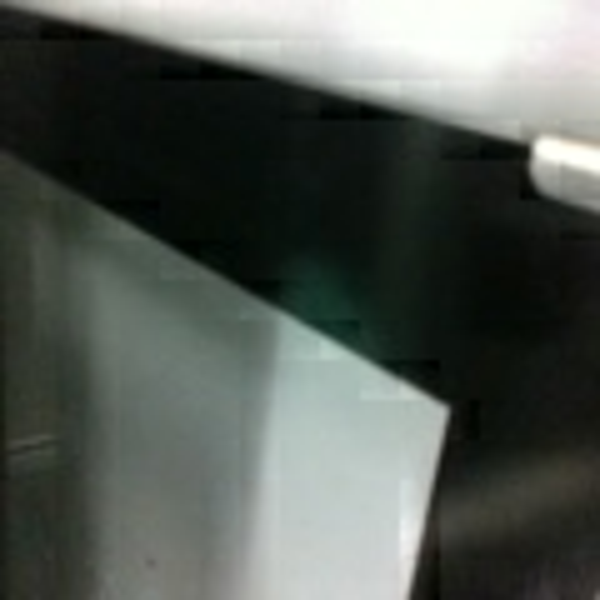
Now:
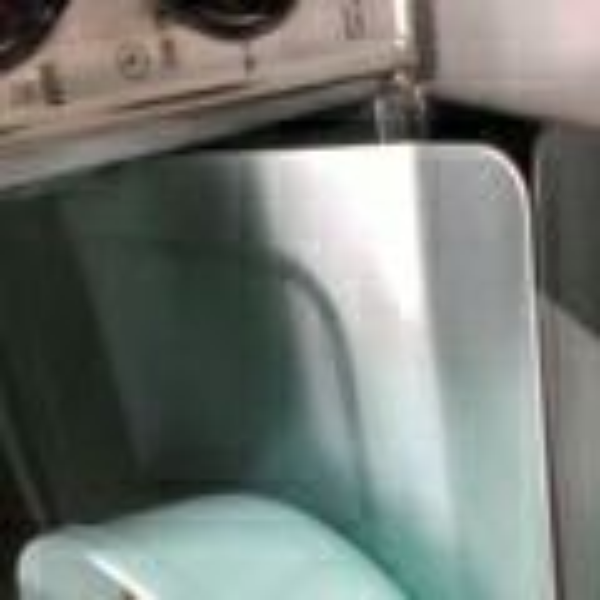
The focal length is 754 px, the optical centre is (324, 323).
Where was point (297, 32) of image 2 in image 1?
out of view
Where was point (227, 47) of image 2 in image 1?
out of view
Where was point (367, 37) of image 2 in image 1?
out of view
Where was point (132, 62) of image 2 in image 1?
out of view
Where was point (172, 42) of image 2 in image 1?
out of view
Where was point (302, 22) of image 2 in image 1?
out of view
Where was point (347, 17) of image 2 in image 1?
out of view
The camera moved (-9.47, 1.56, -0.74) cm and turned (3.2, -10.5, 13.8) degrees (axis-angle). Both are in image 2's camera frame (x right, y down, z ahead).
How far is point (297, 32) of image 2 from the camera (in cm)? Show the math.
Same point in image 1: out of view, so can't triangulate
Depth ≈ 16.9 cm
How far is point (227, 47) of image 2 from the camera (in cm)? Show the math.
Same point in image 1: out of view, so can't triangulate
Depth ≈ 16.0 cm
